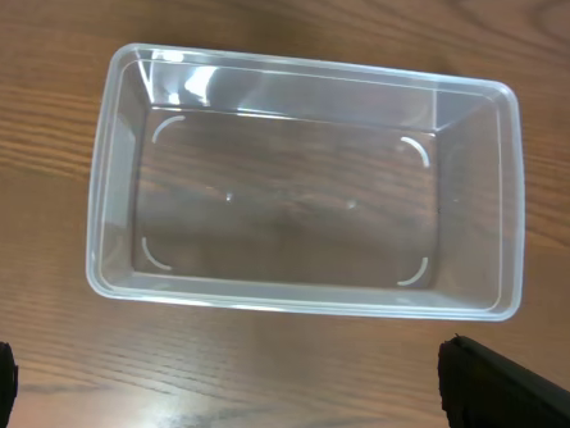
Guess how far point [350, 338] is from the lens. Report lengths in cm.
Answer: I'd estimate 40.0cm.
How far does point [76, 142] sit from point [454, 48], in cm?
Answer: Somewhere around 39.7cm.
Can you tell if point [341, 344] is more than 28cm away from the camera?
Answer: yes
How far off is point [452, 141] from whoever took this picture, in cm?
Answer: Roughly 41.5cm.
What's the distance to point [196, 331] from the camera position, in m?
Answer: 0.375m, roughly.
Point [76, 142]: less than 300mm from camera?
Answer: no
